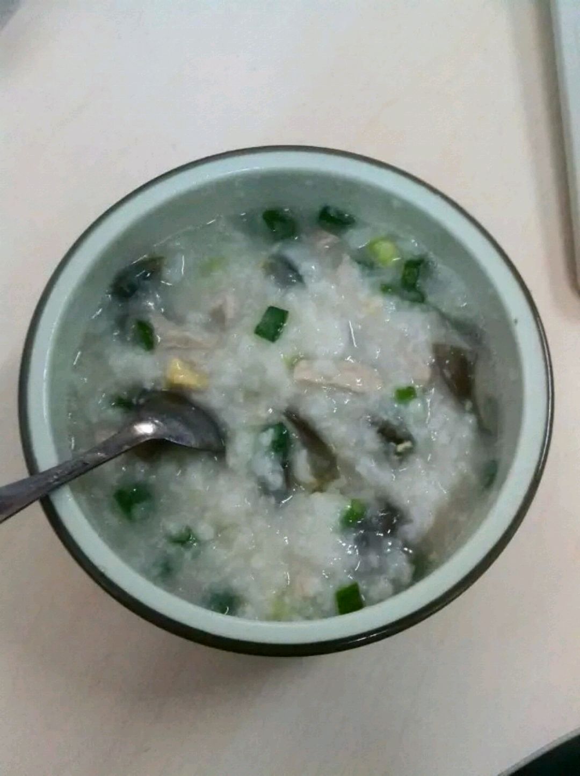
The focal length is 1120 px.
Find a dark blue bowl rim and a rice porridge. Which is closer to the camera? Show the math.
Dark blue bowl rim: at (262, 645), depth ≈ 30.7 cm
Rice porridge: at (288, 412), depth ≈ 36.8 cm
Depths: 30.7 < 36.8
Closer: dark blue bowl rim
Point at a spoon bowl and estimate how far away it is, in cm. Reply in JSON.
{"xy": [180, 421], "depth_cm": 35.7}
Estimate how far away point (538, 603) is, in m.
0.37
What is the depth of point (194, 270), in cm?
38.9
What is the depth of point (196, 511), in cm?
35.7
